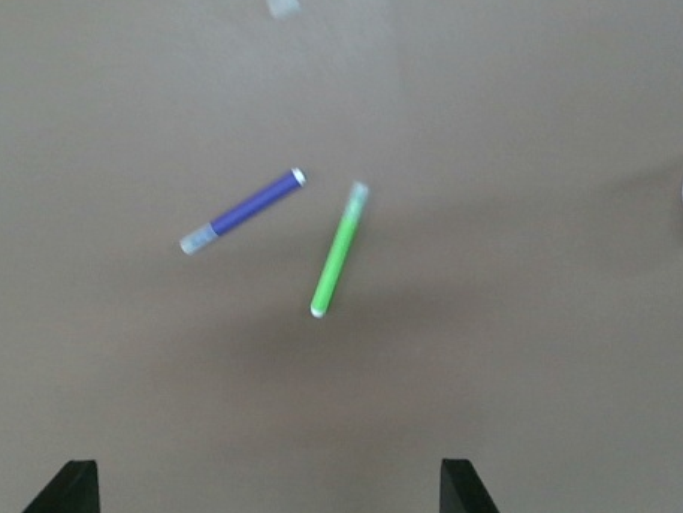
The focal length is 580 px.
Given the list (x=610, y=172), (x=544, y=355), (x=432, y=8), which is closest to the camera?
(x=432, y=8)

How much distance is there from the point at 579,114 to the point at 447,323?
0.22 meters

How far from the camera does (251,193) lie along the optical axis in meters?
0.53

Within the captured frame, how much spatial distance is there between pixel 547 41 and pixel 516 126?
2.97 inches

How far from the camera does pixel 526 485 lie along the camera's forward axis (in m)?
0.61

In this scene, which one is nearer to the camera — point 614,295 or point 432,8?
point 432,8

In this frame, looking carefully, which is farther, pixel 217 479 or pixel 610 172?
pixel 217 479

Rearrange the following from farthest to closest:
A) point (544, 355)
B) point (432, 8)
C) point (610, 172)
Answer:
point (544, 355)
point (610, 172)
point (432, 8)

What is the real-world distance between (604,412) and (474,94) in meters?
0.34

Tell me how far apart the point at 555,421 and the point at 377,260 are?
24.8 cm

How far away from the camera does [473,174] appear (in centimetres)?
53.4

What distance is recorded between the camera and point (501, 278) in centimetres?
55.9

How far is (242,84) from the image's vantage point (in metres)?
0.51

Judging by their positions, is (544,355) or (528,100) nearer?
(528,100)

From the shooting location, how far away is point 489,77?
20.25 inches

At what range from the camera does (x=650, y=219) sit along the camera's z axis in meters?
0.55

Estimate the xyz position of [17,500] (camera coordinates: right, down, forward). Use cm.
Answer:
(-35.1, 26.4, 60.3)

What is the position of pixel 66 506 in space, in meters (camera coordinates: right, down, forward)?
(-0.062, 0.057, 0.127)

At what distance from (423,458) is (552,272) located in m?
0.23

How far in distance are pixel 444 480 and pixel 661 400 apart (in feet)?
1.78

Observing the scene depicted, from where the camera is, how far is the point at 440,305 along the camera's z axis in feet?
1.85

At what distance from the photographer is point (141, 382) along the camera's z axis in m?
0.57

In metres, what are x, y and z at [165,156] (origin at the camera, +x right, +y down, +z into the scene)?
(-0.162, -0.092, 0.521)
